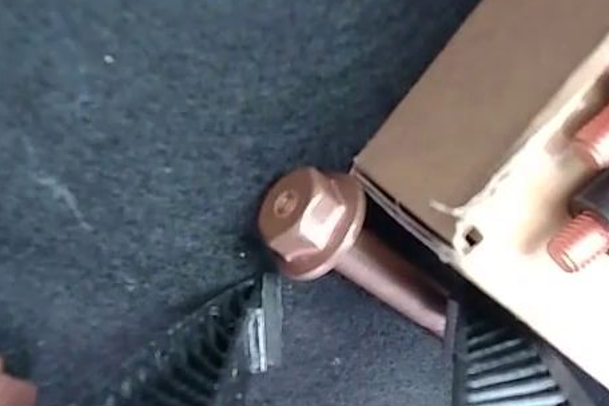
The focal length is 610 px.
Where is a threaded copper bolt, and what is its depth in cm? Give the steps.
Position in the image: (585, 238)
Edge pixels: (559, 265), (603, 222)
Span in pixels = sqrt((603 - 559)^2 + (265 - 222)^2) = 62 px
Physical span ≈ 1.3 cm
Distance from the camera = focal length * physical span / span in pixels = 610 * 1.3 / 62 = 12.8 cm
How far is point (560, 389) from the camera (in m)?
0.098
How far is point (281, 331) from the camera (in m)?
0.132
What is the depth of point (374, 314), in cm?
14.2
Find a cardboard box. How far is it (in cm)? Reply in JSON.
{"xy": [497, 144], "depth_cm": 9.7}
